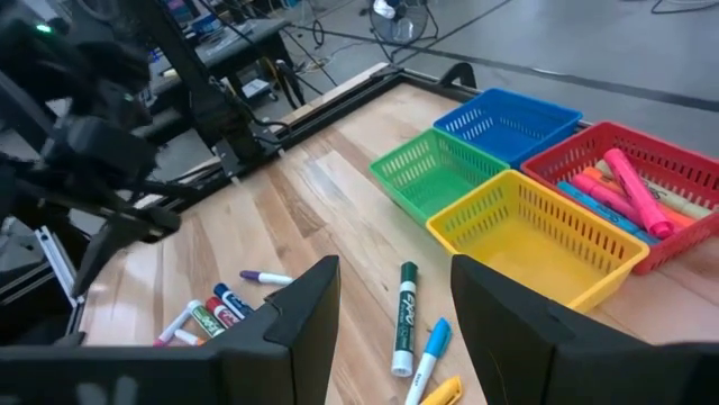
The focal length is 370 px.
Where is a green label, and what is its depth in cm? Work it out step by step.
Location: (406, 316)
Opposite edges: (403, 350), (409, 291)
Size in the image = √((409 − 403)² + (350 − 291)²) = 59 px
Actual size ≈ 5.9 cm
Distance = focal length × actual size / size in the image = 370 × 5.9 / 59 = 37.0 cm
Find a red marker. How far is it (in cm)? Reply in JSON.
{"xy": [223, 314], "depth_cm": 43.8}
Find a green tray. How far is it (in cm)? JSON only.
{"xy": [435, 168], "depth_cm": 52.2}
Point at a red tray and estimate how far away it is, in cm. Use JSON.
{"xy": [682, 170], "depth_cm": 34.0}
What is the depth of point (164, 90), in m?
1.089
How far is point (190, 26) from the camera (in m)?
1.404
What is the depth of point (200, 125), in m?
0.672
